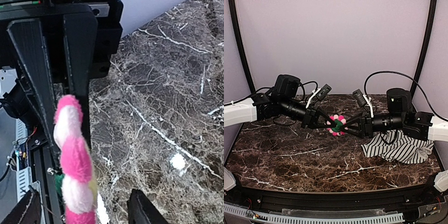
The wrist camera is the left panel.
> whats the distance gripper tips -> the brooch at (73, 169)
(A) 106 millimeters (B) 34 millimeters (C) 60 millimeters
(B) 34 millimeters
